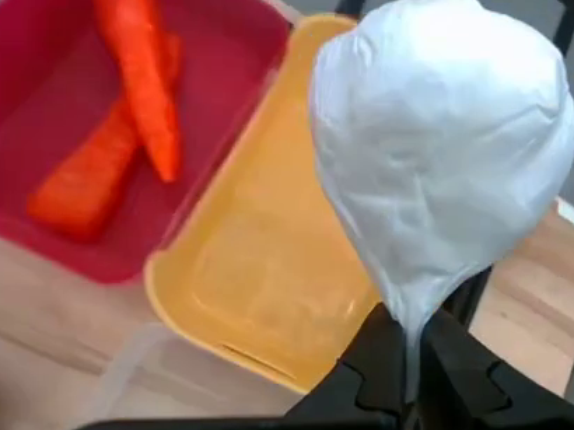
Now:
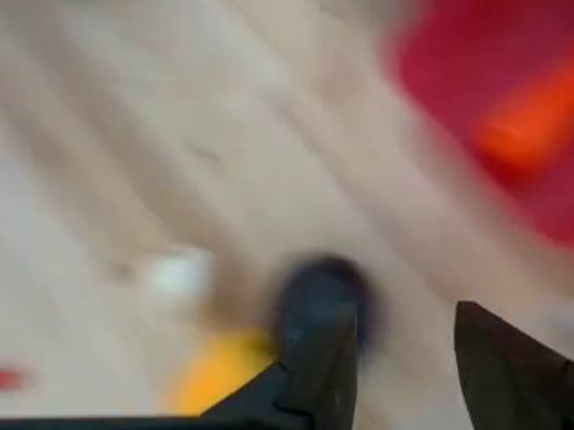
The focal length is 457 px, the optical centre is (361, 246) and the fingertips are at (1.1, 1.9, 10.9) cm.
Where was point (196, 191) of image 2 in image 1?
out of view
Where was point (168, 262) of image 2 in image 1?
out of view
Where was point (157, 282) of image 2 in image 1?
out of view
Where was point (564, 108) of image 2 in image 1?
[110, 166]
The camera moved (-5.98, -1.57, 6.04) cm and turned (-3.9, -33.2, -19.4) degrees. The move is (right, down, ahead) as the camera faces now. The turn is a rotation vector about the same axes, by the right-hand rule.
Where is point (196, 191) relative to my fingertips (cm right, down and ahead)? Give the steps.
In image 1: out of view, so can't triangulate
Depth by eye ≈ 29.1 cm
Right of the camera = (x - centre x) * depth / focal length = (196 - 361) * 29.1 / 457 = -10.5 cm
Down from the camera = (y - centre y) * depth / focal length = (191 - 246) * 29.1 / 457 = -3.5 cm
From the fingertips = (right, down, depth) - fingertips = (-10.5, -3.5, 29.1) - (1.1, 1.9, 10.9) = (-11.6, -5.4, 18.2) cm
Would the fingertips close on that exact spot? no
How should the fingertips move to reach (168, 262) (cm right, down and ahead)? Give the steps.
In image 1: out of view, so can't triangulate
Depth by eye ≈ 26.0 cm
Right of the camera = (x - centre x) * depth / focal length = (168 - 361) * 26.0 / 457 = -11.0 cm
Down from the camera = (y - centre y) * depth / focal length = (262 - 246) * 26.0 / 457 = 0.9 cm
From the fingertips = (right, down, depth) - fingertips = (-11.0, 0.9, 26.0) - (1.1, 1.9, 10.9) = (-12.1, -1.0, 15.1) cm
Would the fingertips close on that exact spot? no
